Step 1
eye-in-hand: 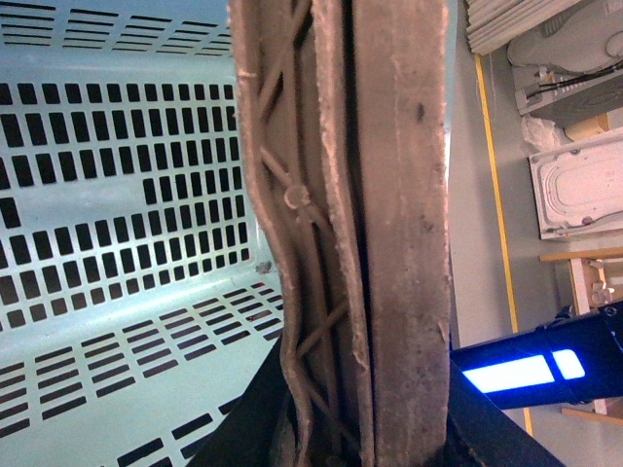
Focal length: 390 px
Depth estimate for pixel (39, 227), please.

about 27.3 cm

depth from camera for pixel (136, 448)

about 21.0 cm

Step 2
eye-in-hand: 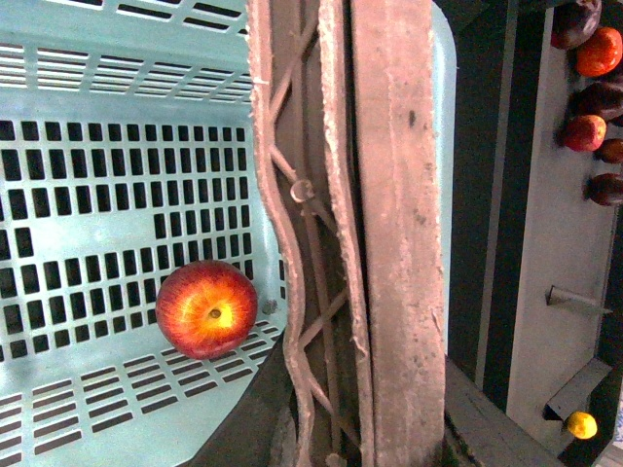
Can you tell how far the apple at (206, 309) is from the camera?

about 30.8 cm

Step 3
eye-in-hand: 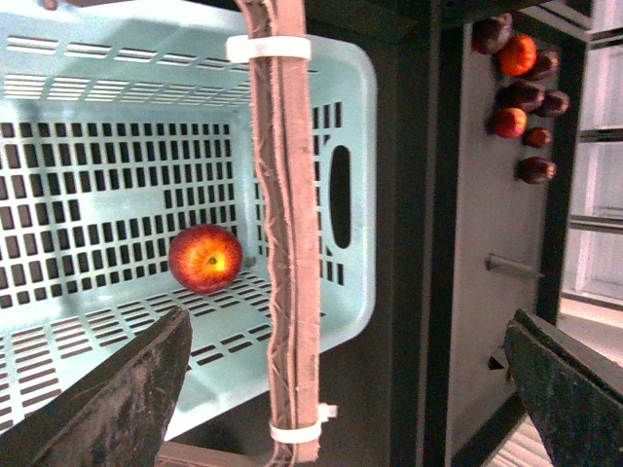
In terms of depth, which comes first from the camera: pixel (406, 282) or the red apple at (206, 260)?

the red apple at (206, 260)

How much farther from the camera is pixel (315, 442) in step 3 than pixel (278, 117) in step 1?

14.9 cm

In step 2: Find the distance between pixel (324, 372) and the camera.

about 7.3 cm

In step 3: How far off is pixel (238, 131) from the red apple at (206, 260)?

about 16.8 cm

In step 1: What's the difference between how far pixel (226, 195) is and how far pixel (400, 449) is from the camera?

about 28.7 cm

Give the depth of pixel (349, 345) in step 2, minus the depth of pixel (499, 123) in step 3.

-87.1 cm

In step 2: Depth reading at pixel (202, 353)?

about 31.0 cm

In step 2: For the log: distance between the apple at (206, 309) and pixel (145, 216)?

about 9.6 cm

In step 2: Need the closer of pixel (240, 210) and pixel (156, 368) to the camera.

pixel (156, 368)

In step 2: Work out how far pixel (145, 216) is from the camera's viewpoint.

about 32.6 cm

